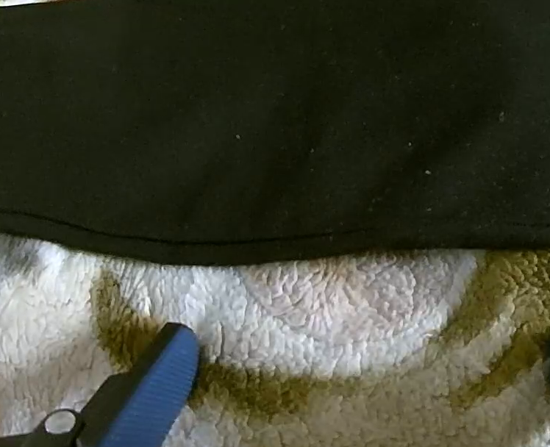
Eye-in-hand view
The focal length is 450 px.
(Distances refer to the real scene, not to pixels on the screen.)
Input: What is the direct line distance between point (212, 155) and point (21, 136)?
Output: 8.7 centimetres.
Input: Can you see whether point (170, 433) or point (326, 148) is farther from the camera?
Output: Point (326, 148).
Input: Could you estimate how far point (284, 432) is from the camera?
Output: 10.0 centimetres.
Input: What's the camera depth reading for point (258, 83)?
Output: 16.2 centimetres.
